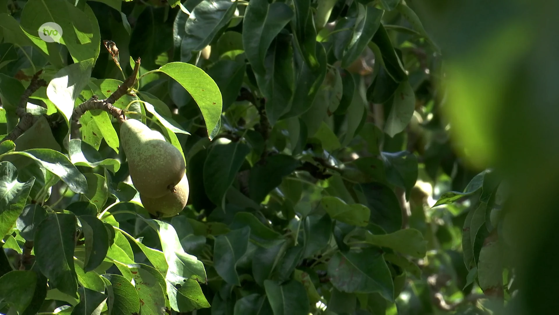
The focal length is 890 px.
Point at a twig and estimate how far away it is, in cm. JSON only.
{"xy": [109, 100], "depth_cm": 90.4}
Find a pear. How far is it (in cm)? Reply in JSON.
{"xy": [151, 159], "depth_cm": 86.2}
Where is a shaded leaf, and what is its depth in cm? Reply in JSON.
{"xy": [57, 251], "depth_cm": 86.3}
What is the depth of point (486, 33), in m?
0.407
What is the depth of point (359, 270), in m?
1.184
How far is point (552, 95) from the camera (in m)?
0.401
